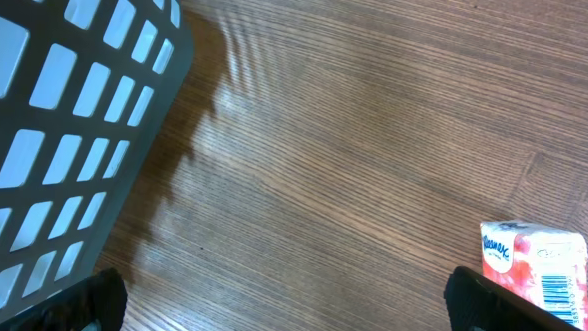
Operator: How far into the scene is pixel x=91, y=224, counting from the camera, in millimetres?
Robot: Approximately 207 millimetres.
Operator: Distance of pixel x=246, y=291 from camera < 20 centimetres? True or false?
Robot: false
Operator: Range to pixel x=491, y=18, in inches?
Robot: Depth: 8.8 inches.
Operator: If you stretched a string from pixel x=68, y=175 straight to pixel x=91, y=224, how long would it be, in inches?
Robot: They're about 2.3 inches apart.
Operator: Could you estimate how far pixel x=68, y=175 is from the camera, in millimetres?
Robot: Close to 162 millimetres.
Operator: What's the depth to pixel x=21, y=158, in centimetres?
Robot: 13.0 centimetres from the camera.
